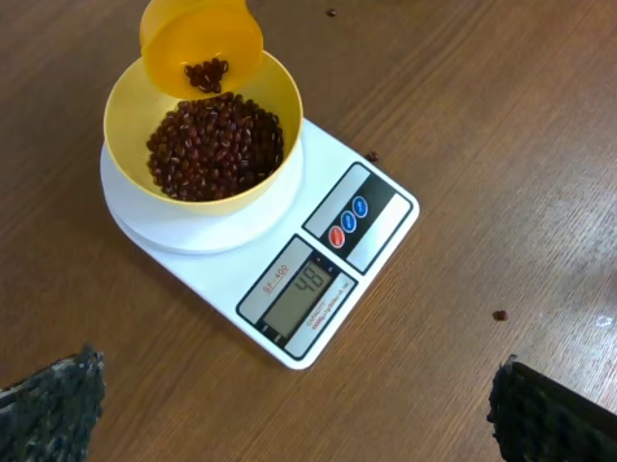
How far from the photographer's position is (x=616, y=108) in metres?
0.37

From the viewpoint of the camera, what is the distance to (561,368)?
0.29 metres

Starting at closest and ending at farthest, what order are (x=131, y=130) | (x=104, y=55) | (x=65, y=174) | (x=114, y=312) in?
(x=131, y=130)
(x=114, y=312)
(x=65, y=174)
(x=104, y=55)

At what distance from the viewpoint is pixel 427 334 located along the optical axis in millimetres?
299

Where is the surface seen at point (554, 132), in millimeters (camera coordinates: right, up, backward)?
(209, 84, -357)

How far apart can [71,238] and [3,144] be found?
0.11m

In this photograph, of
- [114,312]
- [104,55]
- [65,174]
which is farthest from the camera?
[104,55]

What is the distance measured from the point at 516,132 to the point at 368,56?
0.472ft

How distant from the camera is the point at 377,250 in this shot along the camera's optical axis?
0.30 meters

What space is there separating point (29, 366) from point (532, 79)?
1.513 ft

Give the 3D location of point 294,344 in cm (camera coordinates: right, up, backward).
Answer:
(-0.9, -7.5, -27.7)

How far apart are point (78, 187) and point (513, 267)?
1.121 ft

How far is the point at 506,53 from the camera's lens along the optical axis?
1.257ft

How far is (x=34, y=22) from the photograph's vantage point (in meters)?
0.38

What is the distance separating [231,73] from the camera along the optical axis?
23.0 centimetres

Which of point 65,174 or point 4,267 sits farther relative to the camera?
point 65,174

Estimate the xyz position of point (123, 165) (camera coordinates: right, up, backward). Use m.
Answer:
(-0.110, 0.040, -0.250)

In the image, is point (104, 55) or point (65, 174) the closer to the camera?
point (65, 174)

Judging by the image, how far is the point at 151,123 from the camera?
0.29 m

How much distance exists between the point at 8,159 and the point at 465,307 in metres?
0.38

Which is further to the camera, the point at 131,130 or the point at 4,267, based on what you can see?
the point at 4,267

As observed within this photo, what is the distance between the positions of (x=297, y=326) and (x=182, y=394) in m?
0.09

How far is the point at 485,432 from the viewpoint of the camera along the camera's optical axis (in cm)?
27.9
